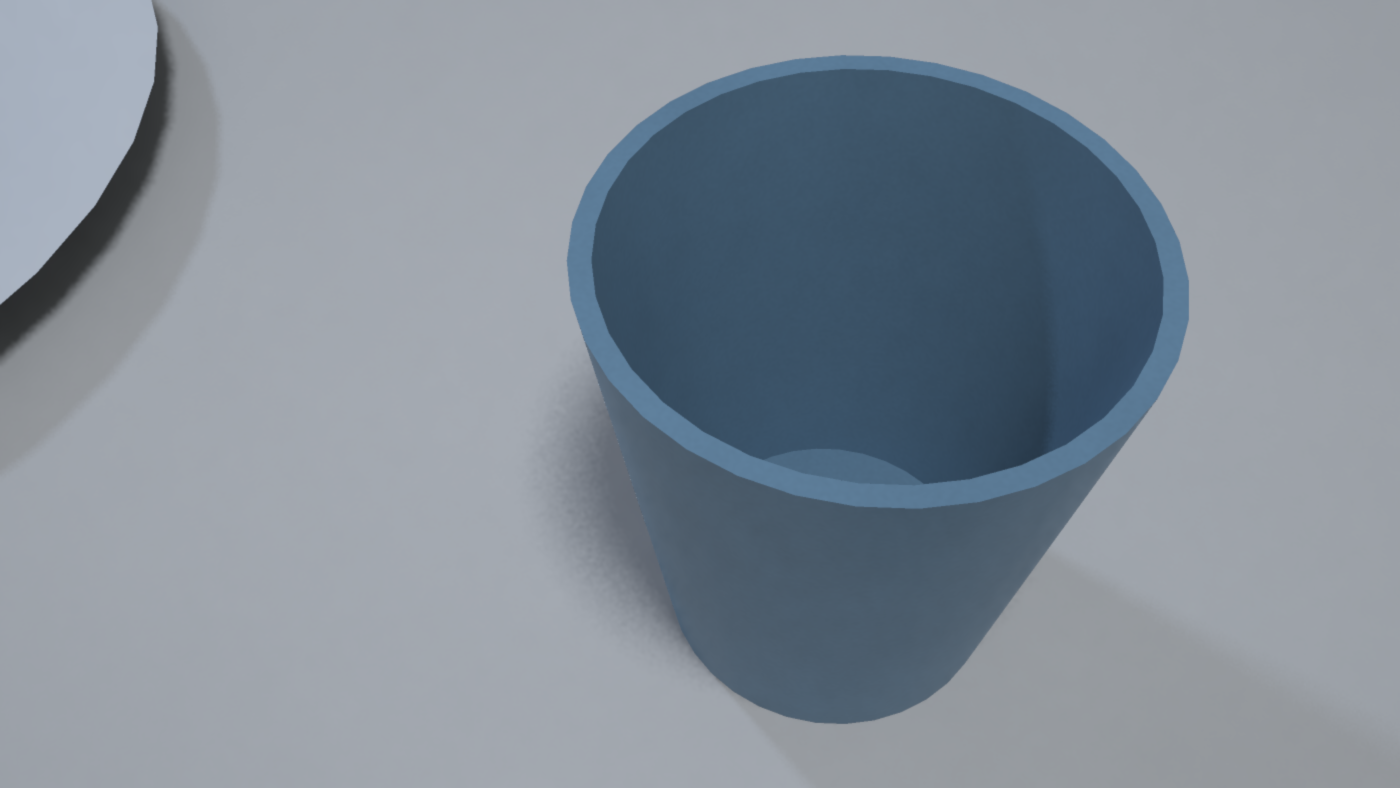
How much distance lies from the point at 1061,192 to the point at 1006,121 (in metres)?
0.012

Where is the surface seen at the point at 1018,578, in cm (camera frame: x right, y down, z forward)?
(4.2, 2.4, 18.3)

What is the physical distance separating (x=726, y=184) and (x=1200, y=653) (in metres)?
0.108

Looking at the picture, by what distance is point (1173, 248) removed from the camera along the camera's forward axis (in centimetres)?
17.0

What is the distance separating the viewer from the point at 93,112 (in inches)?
11.13

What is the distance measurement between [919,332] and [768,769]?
7.2cm

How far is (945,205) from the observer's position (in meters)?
0.203

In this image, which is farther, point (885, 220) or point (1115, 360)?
point (885, 220)

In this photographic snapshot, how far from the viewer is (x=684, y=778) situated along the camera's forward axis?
8.24 inches

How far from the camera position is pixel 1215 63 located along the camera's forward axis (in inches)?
12.37

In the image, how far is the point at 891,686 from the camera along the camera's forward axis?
20.1 centimetres

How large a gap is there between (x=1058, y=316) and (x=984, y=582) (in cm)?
4.4

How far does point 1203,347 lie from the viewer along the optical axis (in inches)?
10.32

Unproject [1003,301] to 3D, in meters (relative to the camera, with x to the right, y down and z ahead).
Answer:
(0.045, -0.014, 0.205)

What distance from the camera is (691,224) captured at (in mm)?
198

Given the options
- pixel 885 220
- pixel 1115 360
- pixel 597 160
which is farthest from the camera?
pixel 597 160

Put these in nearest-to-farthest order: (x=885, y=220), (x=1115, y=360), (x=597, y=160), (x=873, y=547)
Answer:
(x=873, y=547) < (x=1115, y=360) < (x=885, y=220) < (x=597, y=160)

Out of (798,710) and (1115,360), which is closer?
(1115,360)

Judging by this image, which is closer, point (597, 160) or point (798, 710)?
point (798, 710)

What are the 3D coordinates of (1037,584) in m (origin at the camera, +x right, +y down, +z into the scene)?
(0.056, 0.032, 0.230)

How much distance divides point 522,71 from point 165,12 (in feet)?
0.290

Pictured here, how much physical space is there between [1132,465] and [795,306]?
0.236 feet

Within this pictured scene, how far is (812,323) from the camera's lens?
222 mm
